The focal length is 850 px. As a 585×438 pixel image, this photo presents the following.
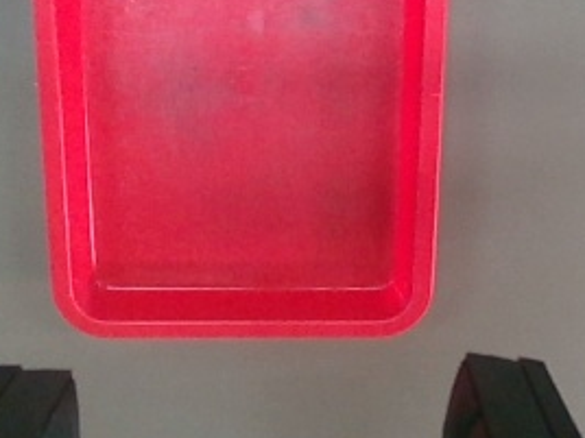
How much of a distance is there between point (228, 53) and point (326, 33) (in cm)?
6.8

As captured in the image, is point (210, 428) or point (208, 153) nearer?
point (208, 153)

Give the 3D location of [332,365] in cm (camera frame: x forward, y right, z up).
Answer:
(65.4, 3.1, -10.8)

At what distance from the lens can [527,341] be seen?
25.51 inches

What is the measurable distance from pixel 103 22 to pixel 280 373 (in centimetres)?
29.0

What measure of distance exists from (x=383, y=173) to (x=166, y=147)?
15.3 centimetres

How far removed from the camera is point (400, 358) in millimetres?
653

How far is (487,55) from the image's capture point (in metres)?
0.57

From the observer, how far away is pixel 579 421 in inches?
26.51

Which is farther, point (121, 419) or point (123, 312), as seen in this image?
point (121, 419)

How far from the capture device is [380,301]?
2.037 ft

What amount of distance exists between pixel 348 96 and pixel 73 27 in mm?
191

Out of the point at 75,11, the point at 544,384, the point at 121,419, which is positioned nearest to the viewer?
the point at 544,384

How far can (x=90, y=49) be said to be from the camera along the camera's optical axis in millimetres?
569

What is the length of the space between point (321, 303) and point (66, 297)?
179 millimetres

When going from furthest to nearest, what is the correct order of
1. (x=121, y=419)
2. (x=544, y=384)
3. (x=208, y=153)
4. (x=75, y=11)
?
(x=121, y=419), (x=208, y=153), (x=75, y=11), (x=544, y=384)

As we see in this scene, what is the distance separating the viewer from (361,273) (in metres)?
0.63

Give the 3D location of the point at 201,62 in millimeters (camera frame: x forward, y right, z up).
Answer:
(573, -62, 108)

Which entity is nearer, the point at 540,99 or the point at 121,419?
the point at 540,99

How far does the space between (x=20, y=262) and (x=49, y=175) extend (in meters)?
0.09

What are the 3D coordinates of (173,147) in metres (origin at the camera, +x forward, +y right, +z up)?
(0.594, -0.083, 0.051)

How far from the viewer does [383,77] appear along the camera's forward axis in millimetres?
576

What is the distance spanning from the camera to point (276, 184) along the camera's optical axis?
60.4 centimetres
